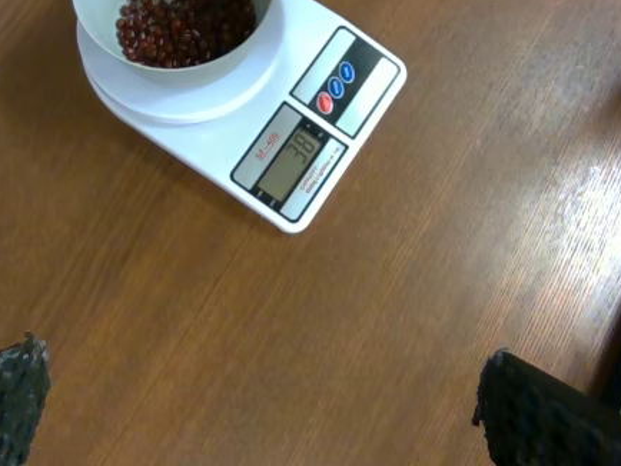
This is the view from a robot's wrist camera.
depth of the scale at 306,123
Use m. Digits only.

0.323

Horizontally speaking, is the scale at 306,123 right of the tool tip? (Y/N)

Y

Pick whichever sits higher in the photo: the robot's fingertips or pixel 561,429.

the robot's fingertips

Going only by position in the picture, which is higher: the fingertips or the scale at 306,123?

the scale at 306,123

